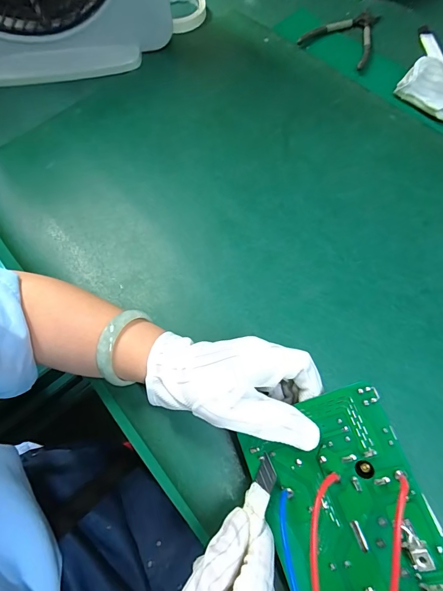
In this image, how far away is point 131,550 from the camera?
1.217 feet

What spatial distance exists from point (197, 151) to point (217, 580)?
439mm

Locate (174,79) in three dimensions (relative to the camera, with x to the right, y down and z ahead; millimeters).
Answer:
(-71, -325, 514)

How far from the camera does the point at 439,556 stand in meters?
0.214

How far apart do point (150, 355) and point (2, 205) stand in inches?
12.31

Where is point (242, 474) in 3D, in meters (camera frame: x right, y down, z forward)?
(0.018, 0.159, 0.309)

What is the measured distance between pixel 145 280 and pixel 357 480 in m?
0.274

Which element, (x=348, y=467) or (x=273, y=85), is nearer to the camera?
(x=348, y=467)

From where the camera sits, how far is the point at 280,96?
486 mm

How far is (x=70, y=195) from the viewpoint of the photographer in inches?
17.22

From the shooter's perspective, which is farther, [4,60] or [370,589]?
[4,60]

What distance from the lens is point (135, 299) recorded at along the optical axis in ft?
1.241

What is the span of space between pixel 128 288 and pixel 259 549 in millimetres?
267

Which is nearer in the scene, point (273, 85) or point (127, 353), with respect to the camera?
point (127, 353)

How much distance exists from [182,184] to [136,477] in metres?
0.374

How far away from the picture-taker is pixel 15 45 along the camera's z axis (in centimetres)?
49.5

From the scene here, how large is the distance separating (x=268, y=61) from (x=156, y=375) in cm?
49.7

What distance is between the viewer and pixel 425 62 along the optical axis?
465 mm

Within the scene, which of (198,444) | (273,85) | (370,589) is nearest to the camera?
(370,589)

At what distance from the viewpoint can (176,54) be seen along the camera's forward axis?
21.24 inches

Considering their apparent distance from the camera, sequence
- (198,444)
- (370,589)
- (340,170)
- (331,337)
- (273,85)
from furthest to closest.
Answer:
1. (273,85)
2. (340,170)
3. (331,337)
4. (198,444)
5. (370,589)

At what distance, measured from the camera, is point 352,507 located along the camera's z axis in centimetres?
23.8

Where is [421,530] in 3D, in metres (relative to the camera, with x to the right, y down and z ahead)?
(0.126, 0.148, 0.220)
